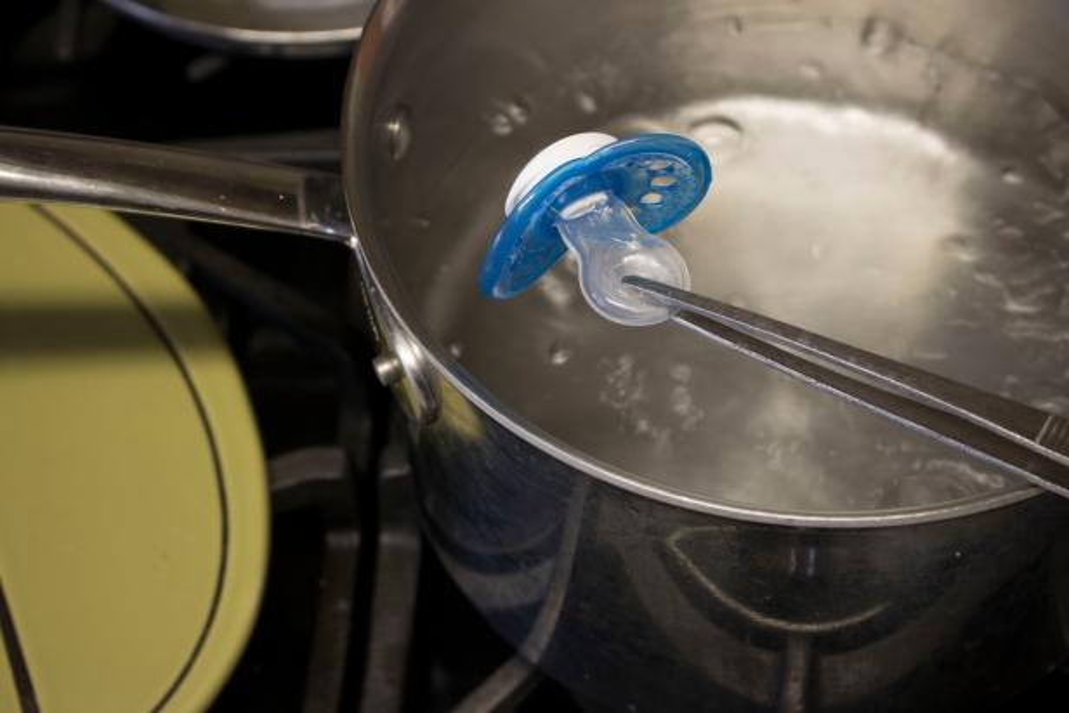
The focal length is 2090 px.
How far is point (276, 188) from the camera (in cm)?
34.0
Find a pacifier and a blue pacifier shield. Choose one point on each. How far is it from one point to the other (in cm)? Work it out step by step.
Pacifier: pixel (601, 221), depth ≈ 34.8 cm
Blue pacifier shield: pixel (608, 169), depth ≈ 33.7 cm
Gap across the image ≈ 0.8 cm
Depth gap = 34.8 - 33.7 = 1.1 cm
Straight-line distance = √(gap across the image² + depth gap²) = √(0.8² + 1.1²) = 1.4 cm
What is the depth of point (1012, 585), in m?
0.33
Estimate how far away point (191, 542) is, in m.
0.38
